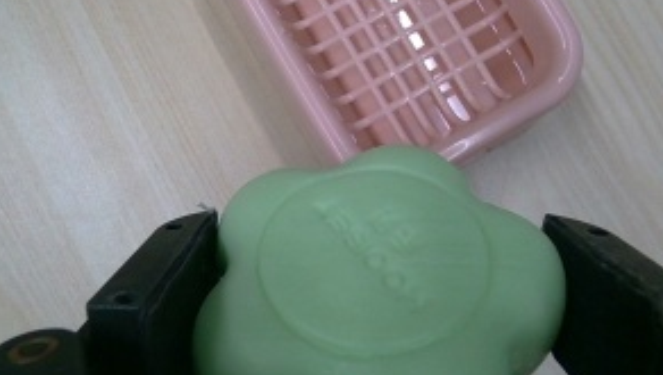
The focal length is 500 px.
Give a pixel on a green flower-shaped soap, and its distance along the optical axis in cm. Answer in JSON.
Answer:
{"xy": [375, 314], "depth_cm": 6.9}

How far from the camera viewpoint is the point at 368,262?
0.237 feet

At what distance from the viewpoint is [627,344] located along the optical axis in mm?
70

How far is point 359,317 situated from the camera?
0.07m

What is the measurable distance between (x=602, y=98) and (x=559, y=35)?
0.04 metres

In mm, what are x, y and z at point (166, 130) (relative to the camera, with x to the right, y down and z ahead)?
(-59, -20, 179)

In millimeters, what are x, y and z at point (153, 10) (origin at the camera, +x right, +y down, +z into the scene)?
(-66, -66, 184)

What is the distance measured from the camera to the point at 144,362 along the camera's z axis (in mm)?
64

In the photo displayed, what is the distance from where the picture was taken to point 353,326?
0.07 m

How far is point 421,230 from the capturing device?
0.07 meters

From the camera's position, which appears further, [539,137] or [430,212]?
[539,137]

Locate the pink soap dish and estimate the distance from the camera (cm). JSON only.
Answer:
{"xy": [403, 37], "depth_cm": 17.1}

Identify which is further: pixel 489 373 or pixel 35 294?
pixel 35 294

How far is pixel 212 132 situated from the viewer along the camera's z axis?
0.18 meters

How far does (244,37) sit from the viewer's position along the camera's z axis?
0.18 m

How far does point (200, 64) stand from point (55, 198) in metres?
0.07

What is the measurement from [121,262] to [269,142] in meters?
0.07

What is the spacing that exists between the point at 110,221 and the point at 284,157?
0.07 m

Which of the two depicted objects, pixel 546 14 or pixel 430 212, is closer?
pixel 430 212
